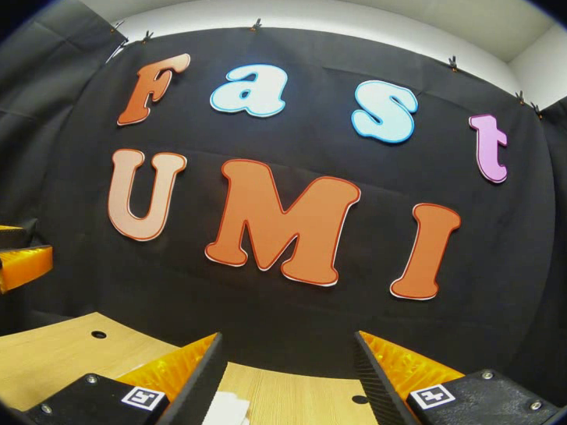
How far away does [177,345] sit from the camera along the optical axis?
663 mm

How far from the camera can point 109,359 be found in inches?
17.75

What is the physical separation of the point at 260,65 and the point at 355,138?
0.443m

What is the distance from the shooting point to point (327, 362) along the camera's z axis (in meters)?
0.618

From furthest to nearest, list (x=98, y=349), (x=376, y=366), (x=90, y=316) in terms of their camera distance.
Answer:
(x=90, y=316) > (x=98, y=349) > (x=376, y=366)

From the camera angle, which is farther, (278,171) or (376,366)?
(278,171)

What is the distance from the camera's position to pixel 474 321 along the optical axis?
56.5 cm

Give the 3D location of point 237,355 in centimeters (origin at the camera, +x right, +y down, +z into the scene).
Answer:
(-14.4, 49.7, 64.3)

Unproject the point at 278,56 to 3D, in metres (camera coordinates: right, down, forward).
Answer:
(-0.020, -0.623, 0.718)

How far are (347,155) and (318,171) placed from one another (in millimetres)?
96

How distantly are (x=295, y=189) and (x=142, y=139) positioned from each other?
0.557m

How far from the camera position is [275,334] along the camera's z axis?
633 millimetres

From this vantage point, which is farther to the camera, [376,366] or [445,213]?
[445,213]

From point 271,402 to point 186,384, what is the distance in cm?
60.9

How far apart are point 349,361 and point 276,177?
653 mm

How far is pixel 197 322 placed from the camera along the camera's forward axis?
655 mm

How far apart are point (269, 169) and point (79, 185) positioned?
28.01 inches

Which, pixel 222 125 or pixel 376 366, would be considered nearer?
pixel 376 366

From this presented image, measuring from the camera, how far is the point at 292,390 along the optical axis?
1.806 feet

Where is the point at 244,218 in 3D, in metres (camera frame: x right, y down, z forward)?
(-0.102, 0.018, 0.649)

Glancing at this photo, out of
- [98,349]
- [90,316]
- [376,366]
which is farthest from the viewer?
[90,316]

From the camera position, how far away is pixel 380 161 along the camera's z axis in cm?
64.4

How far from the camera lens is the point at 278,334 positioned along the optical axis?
0.632 m
